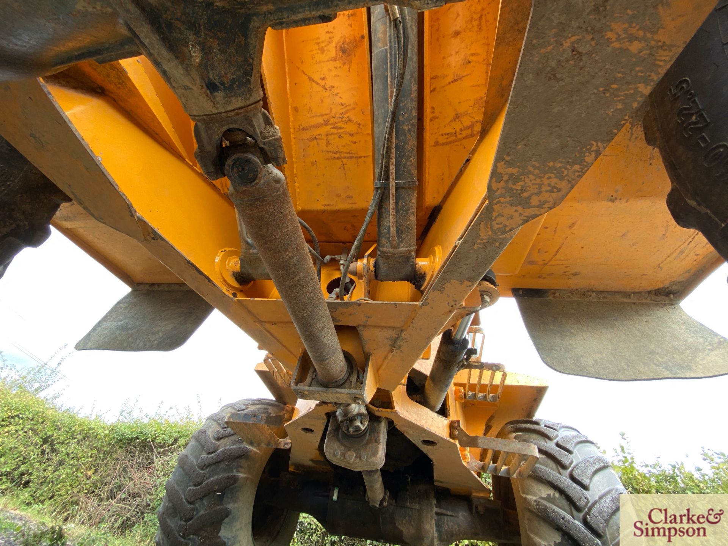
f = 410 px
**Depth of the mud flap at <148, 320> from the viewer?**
About 177.3 cm from the camera.

